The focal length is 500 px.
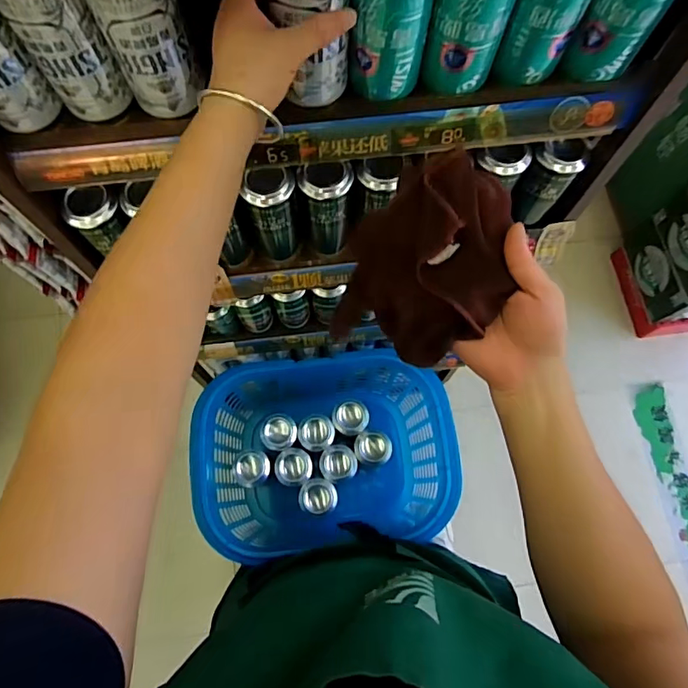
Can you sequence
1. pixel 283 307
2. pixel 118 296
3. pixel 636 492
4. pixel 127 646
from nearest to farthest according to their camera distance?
pixel 127 646, pixel 118 296, pixel 283 307, pixel 636 492

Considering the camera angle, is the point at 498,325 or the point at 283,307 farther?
the point at 283,307

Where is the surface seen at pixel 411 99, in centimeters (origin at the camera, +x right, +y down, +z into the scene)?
(6.4, -23.5, 47.6)

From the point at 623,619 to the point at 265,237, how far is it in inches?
21.05

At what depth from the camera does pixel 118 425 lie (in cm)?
29.5

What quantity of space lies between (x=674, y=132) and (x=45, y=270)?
159.1cm

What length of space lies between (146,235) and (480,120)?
0.340m

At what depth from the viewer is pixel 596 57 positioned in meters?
0.454

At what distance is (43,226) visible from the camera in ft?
1.774

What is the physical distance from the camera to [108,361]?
0.965ft

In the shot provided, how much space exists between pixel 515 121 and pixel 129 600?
51.4 cm

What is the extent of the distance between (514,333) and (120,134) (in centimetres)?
42.4

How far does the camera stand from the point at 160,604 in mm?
1545

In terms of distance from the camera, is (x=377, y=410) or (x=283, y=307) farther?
(x=377, y=410)

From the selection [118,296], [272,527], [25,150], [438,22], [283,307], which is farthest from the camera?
[272,527]

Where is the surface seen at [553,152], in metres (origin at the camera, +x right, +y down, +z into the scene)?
(0.237, -0.217, 0.568)

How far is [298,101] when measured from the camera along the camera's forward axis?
45.8cm

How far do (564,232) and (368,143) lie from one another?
0.346 m

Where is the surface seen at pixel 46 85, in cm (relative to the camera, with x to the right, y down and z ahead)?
(-26.5, -23.0, 43.2)

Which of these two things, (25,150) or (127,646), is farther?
(25,150)

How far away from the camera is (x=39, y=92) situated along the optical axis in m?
0.431

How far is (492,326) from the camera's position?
390mm

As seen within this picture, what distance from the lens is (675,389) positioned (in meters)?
1.606
